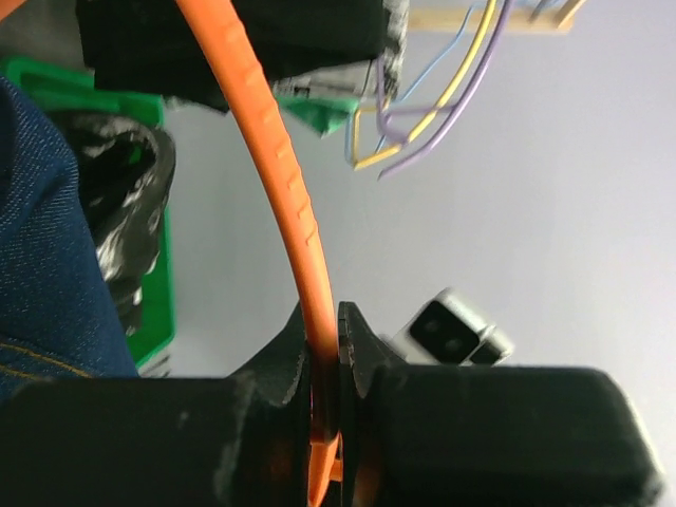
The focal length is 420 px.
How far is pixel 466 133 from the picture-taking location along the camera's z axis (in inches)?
25.12

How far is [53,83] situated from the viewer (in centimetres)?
41.1

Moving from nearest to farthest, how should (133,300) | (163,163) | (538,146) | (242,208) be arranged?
1. (163,163)
2. (133,300)
3. (538,146)
4. (242,208)

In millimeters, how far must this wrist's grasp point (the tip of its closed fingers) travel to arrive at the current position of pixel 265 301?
597

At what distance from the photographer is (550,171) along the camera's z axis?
2.060 feet

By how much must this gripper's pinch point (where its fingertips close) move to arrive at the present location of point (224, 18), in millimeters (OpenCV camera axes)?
(-15, -57, -82)

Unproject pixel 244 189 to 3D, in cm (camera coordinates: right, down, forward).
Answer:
(-16.0, -11.2, 70.3)

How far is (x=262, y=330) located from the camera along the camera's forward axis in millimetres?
739

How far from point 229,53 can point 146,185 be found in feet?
1.25

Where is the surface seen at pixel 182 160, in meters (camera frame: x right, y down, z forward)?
(-0.269, -0.164, 0.708)

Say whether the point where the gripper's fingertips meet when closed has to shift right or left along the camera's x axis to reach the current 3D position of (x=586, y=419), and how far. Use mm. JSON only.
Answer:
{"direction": "right", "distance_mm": 23}

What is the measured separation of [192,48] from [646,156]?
2.076 feet

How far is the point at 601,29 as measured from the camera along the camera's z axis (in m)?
0.59

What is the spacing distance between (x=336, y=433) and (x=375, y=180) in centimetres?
59.0

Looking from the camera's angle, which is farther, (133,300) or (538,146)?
(538,146)

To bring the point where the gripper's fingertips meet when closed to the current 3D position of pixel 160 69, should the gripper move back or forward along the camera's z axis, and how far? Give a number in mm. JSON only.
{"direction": "forward", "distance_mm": 216}

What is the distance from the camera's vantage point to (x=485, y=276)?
0.67 m

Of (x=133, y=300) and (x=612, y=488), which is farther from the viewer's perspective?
(x=133, y=300)

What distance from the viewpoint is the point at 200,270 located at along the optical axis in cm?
73.7

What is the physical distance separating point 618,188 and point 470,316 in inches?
19.79

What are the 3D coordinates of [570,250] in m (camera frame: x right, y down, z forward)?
(0.361, -0.008, 0.640)

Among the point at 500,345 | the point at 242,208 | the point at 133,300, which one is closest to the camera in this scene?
the point at 500,345

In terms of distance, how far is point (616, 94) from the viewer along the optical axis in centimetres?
59.9

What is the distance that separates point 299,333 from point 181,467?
0.257 feet

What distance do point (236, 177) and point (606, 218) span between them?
59.2 cm

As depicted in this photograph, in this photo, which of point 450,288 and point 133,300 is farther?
point 450,288

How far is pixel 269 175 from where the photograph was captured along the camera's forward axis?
8.0 cm
